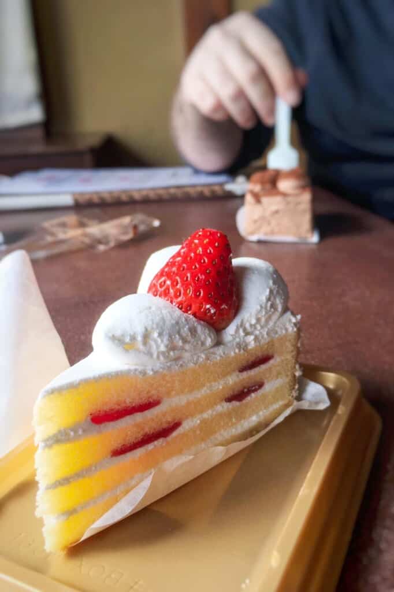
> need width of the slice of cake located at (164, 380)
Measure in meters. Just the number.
0.059
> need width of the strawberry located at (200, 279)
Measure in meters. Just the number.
0.029
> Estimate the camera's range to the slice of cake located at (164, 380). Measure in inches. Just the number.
10.9
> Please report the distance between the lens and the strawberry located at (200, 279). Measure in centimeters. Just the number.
27.7
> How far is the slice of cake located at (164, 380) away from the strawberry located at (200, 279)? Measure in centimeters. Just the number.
3.5
